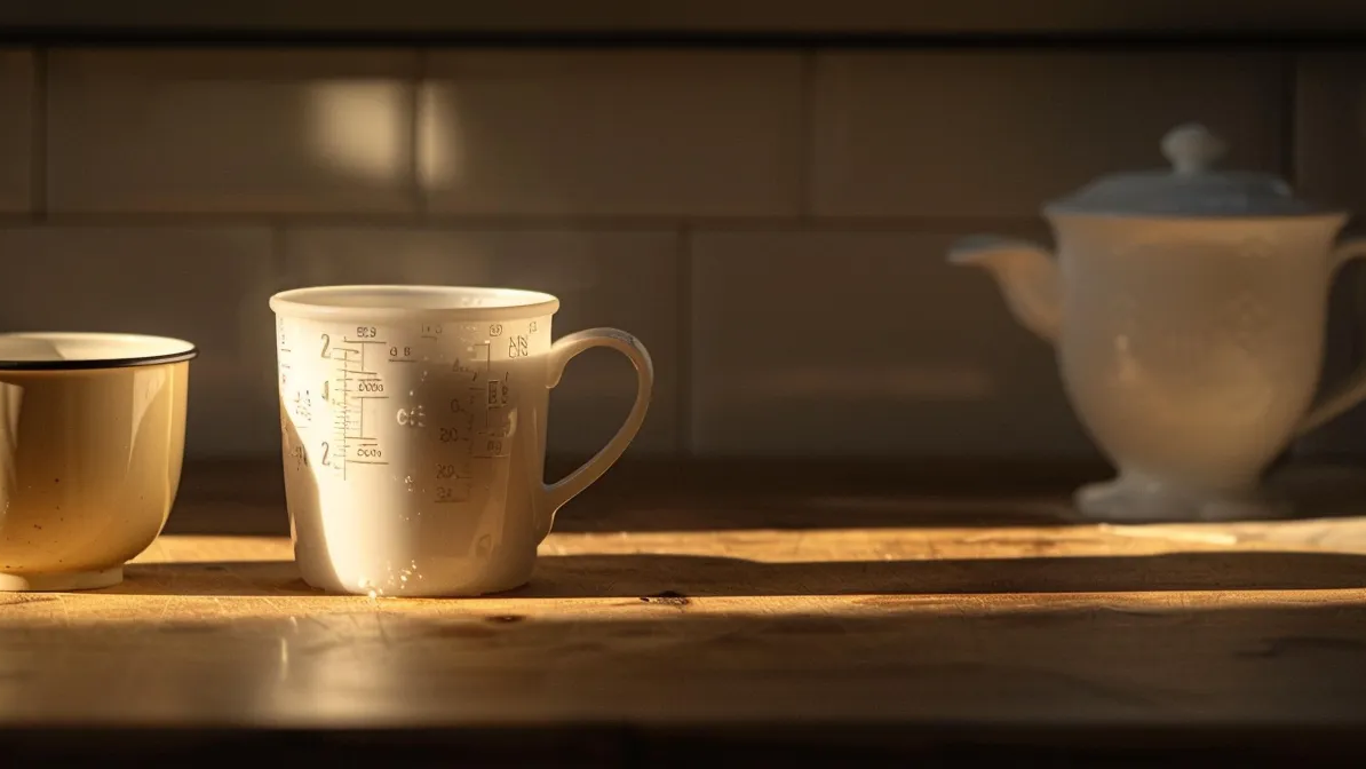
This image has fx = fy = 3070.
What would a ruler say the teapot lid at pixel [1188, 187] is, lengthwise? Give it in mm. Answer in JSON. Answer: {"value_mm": 118}
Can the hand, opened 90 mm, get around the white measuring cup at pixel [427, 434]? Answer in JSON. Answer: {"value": false}
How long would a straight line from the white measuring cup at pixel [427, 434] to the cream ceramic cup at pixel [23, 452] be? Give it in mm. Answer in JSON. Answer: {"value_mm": 142}
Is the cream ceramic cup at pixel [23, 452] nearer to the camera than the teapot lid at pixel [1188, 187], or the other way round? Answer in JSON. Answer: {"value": "cream ceramic cup"}
